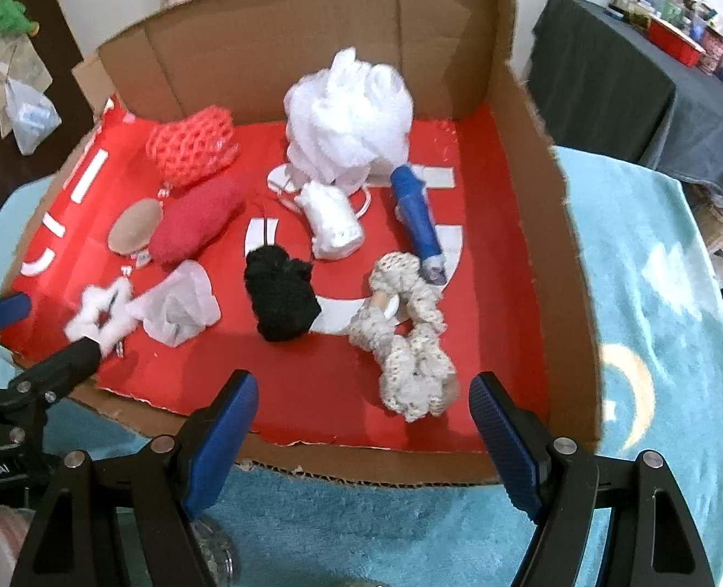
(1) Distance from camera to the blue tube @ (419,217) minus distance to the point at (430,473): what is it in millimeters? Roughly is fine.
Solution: 68 millimeters.
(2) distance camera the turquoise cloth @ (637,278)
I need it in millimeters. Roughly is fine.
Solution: 177 millimeters.
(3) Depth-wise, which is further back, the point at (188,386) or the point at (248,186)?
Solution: The point at (248,186).
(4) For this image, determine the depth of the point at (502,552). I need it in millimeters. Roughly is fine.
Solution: 118 millimeters.
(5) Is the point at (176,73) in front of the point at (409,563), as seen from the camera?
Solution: No.
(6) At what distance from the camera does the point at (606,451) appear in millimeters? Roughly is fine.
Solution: 132 millimeters.
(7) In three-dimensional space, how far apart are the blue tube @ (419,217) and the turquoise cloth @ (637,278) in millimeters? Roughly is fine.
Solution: 165 millimeters.
